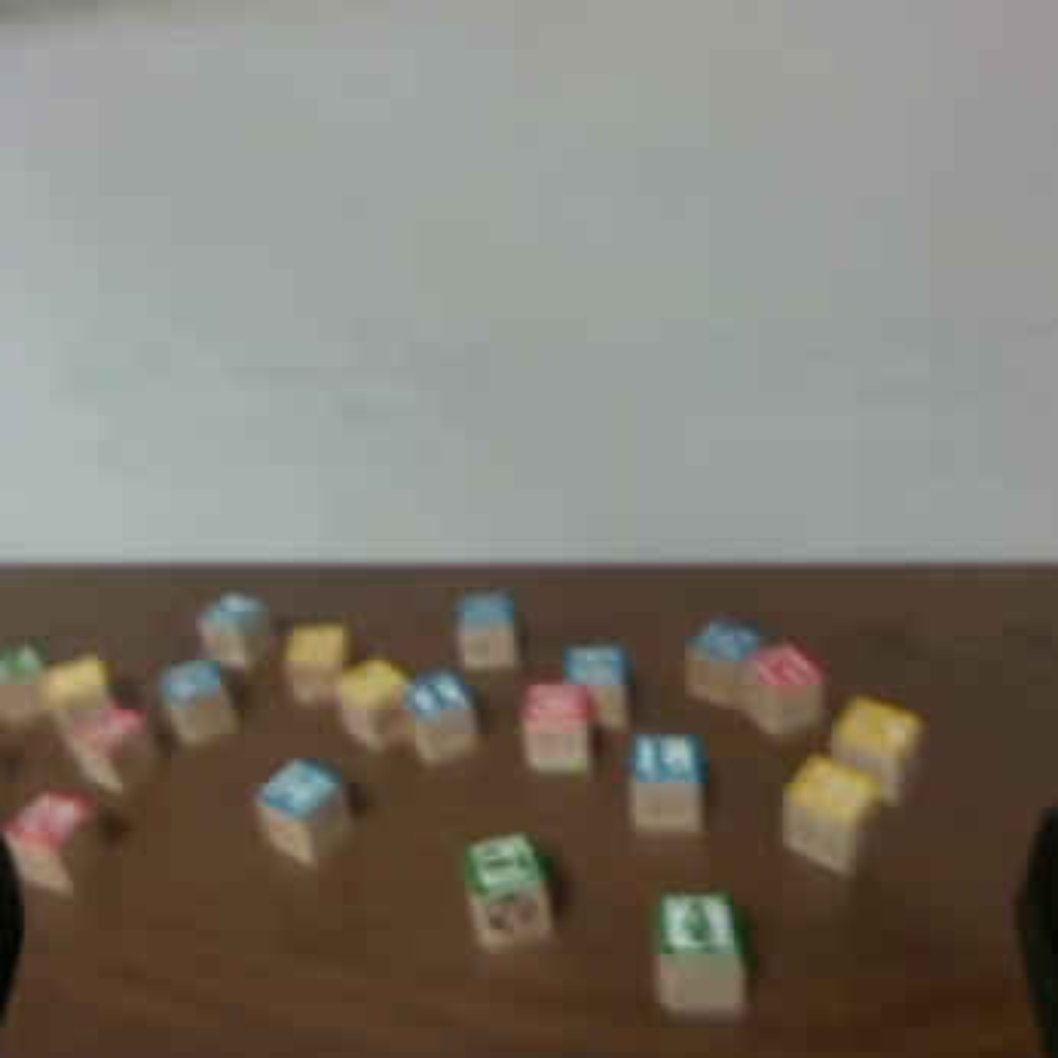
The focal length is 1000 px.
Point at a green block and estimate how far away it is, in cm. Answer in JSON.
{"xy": [692, 915], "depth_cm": 37.4}
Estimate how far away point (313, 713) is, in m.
0.56
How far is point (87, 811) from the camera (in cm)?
46.7
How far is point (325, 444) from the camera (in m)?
0.66
